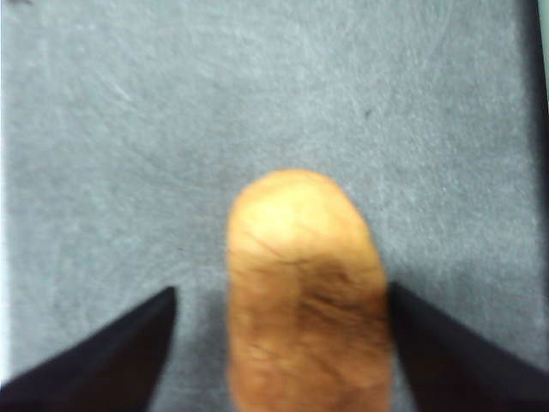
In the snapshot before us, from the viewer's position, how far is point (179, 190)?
15.1 centimetres

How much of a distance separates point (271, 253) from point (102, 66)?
0.102 m

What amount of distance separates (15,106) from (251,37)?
0.094 metres

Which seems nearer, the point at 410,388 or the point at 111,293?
the point at 410,388

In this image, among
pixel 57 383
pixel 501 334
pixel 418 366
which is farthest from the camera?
pixel 501 334

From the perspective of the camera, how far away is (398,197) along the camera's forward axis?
163mm

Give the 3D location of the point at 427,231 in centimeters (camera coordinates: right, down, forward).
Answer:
(6.2, 1.1, 16.4)

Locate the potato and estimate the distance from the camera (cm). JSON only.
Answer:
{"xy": [304, 292], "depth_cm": 11.2}

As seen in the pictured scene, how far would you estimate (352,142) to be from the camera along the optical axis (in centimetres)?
16.2

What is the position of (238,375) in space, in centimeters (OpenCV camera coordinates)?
(-1.4, 5.5, 12.4)

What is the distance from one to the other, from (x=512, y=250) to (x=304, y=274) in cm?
11.0

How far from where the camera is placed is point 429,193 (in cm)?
16.5

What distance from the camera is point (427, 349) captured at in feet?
0.307

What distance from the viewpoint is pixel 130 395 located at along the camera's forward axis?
3.69 inches

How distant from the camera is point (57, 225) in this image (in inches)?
5.65

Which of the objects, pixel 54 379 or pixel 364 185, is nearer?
pixel 54 379

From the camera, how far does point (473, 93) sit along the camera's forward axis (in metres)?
0.172

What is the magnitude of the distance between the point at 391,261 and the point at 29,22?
171mm
